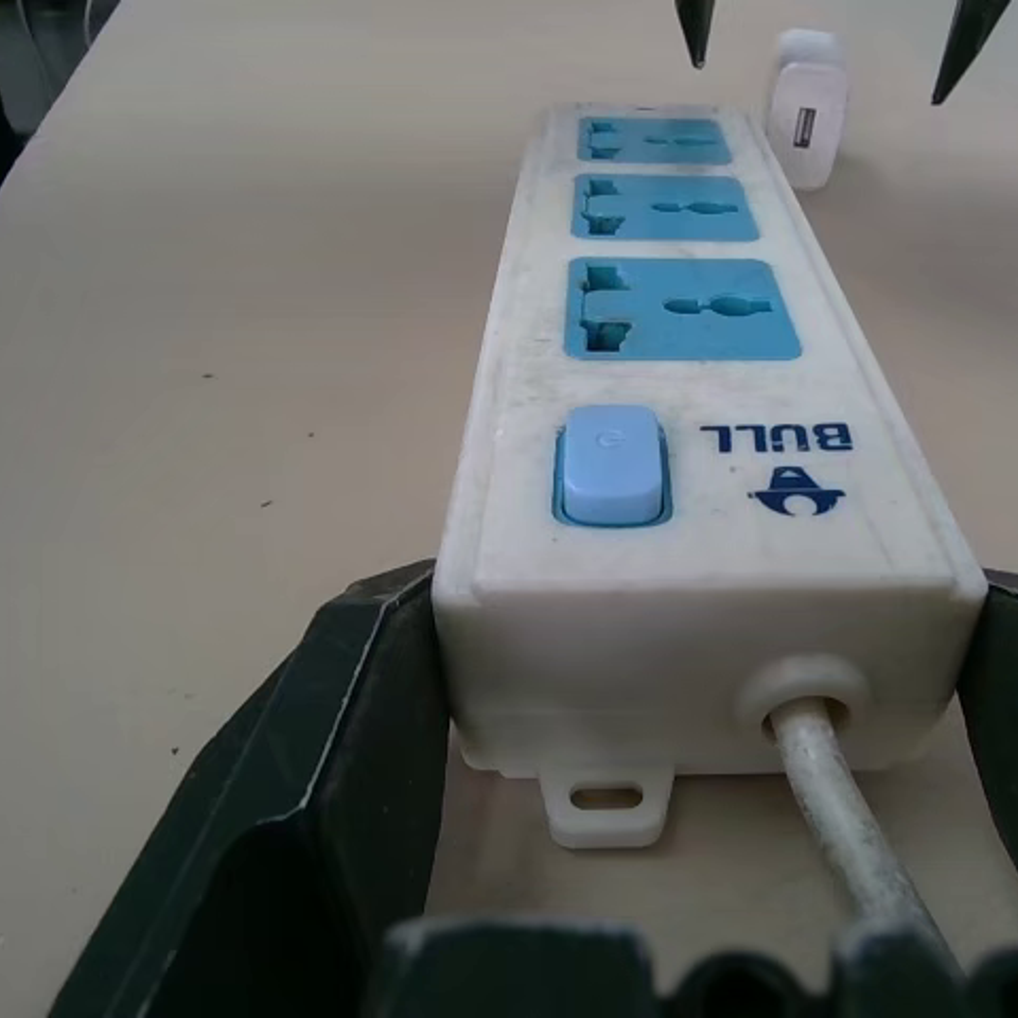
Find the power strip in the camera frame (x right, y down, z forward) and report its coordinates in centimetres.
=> (0.7, 0.3, 8.4)
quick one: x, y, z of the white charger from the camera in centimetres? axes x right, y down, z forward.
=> (4.4, -10.6, 21.0)
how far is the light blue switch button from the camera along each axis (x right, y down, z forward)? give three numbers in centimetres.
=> (-0.2, -0.7, 8.9)
